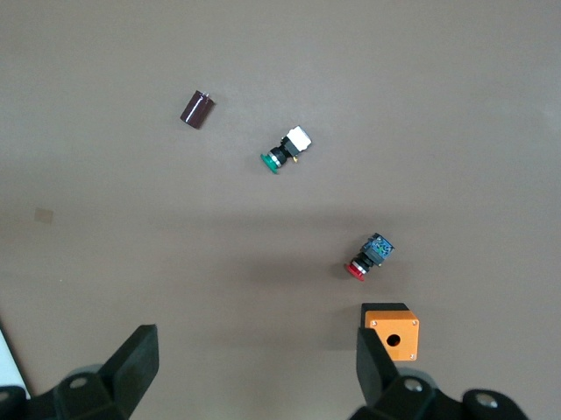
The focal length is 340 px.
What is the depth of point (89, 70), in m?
0.530
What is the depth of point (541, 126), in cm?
53.9
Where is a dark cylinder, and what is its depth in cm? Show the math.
Position in the image: (197, 109)
Edge pixels: (188, 125), (206, 95)
Apparent span = √((206 - 188)² + (125 - 95)²) = 35 px
Actual span ≈ 5.3 cm
Distance from the camera = focal length × actual span / apparent span = 340 × 5.3 / 35 = 51.5 cm
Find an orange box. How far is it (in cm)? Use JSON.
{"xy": [392, 331], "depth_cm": 53.0}
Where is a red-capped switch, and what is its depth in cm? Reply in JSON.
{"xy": [369, 256], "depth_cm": 54.8}
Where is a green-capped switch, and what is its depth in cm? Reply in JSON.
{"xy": [287, 150], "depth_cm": 52.3}
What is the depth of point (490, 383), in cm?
61.2
